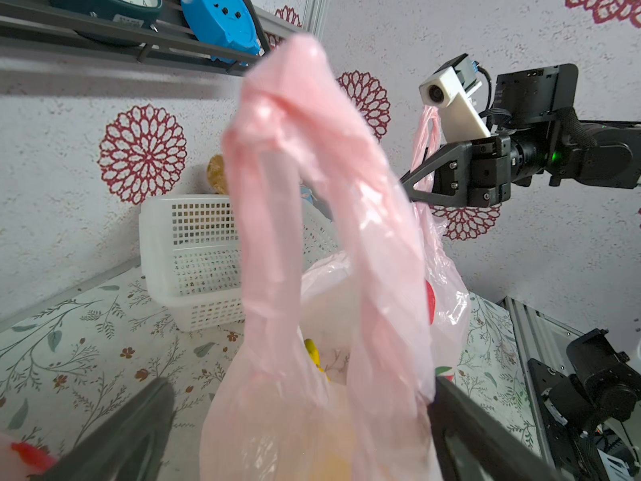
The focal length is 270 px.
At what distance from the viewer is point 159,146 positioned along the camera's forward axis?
46.6cm

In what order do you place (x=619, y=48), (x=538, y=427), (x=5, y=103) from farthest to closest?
1. (x=619, y=48)
2. (x=538, y=427)
3. (x=5, y=103)

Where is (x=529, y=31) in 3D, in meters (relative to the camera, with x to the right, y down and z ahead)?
(0.425, -0.401, 0.570)

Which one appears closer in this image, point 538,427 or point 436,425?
point 436,425

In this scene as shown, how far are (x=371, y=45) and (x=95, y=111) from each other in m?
0.633

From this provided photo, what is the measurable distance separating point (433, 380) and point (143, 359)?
0.401m

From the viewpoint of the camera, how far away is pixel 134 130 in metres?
0.418

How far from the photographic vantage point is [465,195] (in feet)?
0.985

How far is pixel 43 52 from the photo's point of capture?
28.8cm

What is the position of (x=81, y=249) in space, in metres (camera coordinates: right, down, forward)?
(-0.388, 0.013, 0.414)

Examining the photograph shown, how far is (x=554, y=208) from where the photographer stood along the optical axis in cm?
64.3

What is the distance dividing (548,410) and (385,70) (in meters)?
0.757

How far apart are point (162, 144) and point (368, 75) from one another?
1.786 feet

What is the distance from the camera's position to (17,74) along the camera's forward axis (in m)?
0.277

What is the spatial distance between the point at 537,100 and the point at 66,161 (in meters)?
0.593

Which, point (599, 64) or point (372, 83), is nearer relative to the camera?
point (599, 64)

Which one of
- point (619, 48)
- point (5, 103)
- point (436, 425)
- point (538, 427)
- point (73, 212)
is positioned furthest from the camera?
point (619, 48)

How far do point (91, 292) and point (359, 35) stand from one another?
793 mm

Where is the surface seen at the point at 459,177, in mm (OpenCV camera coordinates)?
(146, -63, 293)

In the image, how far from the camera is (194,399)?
1.105 feet

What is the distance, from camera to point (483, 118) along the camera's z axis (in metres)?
0.329

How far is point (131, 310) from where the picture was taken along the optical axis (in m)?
0.405

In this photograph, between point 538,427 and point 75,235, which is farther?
point 538,427
